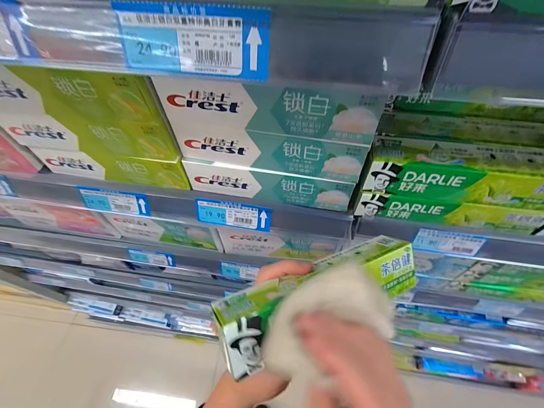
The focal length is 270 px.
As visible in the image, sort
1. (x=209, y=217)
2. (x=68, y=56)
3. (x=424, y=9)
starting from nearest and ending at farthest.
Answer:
(x=424, y=9), (x=68, y=56), (x=209, y=217)

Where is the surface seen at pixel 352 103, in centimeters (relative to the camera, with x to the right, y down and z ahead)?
(6.5, -8.2, 21.9)

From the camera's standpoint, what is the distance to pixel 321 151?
268mm

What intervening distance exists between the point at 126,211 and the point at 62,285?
901 millimetres

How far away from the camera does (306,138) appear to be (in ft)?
0.851

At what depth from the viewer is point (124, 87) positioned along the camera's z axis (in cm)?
24.0

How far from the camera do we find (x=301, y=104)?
0.751 feet

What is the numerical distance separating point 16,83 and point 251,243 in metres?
0.372

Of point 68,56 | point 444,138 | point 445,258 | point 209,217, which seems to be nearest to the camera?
point 68,56

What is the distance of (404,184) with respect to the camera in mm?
284

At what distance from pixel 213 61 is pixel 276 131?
0.094m

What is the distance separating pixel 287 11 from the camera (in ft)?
0.559

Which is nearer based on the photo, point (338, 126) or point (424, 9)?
point (424, 9)

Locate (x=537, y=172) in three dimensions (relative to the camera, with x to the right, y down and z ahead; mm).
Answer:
(246, -30, 252)

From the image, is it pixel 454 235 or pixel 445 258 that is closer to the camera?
pixel 454 235

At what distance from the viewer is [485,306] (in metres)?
0.516

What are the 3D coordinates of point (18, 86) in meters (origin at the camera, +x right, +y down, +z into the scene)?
(-0.239, -0.112, 0.255)

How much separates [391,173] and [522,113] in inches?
6.65

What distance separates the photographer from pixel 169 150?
0.310m

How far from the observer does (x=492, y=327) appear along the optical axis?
2.164ft

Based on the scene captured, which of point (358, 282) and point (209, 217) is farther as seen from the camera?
point (209, 217)

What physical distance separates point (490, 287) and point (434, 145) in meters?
0.341

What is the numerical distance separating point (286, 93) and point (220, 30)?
0.073 m
